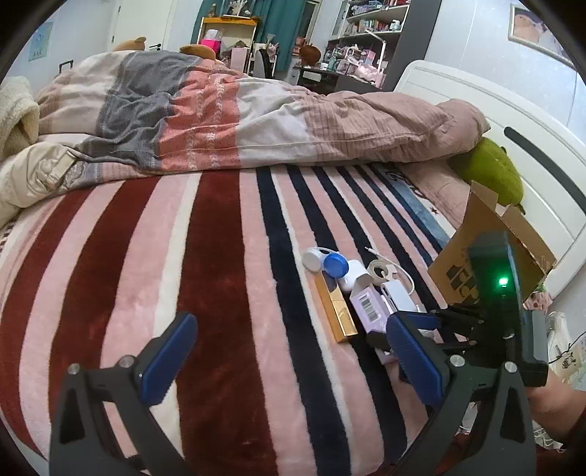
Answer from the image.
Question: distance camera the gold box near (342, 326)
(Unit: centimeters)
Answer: Close to 21.5 cm.

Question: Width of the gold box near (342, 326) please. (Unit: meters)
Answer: The gold box near (342, 326): about 0.024 m.

